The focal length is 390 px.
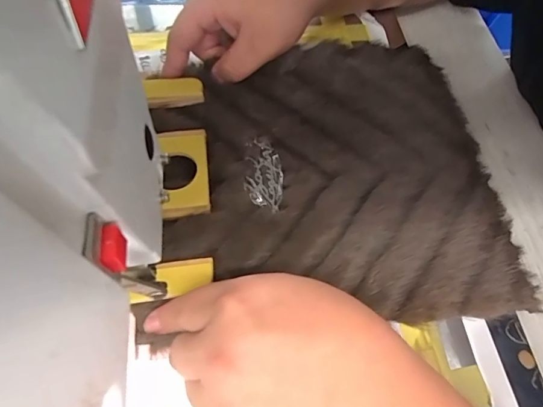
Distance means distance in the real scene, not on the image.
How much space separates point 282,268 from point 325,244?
1.34 inches

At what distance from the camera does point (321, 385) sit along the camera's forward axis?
17.4 cm

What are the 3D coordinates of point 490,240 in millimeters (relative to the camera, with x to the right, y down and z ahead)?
(156, 26, 264)

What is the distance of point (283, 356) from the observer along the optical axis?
7.04 inches

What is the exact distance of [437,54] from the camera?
409 millimetres

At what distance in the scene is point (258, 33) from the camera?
0.302 m

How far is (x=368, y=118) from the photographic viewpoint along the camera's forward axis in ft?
1.030

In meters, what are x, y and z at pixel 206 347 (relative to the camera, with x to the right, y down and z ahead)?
(-0.031, 0.069, 0.188)

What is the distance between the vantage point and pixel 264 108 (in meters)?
0.324

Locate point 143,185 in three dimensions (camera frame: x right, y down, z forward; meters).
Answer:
(-0.062, -0.009, 0.196)

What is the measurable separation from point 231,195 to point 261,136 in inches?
2.43

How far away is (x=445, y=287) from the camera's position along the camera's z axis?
247mm

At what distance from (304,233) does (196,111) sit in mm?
138

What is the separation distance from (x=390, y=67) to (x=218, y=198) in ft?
0.628

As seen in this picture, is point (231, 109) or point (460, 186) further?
point (231, 109)

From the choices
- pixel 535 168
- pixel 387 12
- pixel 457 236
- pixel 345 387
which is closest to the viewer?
pixel 345 387

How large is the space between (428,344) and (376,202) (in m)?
0.102

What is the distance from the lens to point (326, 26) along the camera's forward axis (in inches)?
15.28

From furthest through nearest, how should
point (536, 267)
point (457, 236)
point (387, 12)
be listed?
point (387, 12) > point (536, 267) > point (457, 236)

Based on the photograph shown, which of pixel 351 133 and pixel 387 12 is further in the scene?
pixel 387 12

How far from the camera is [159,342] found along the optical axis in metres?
0.243

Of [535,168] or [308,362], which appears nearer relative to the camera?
[308,362]

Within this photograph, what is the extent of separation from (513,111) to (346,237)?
0.794ft
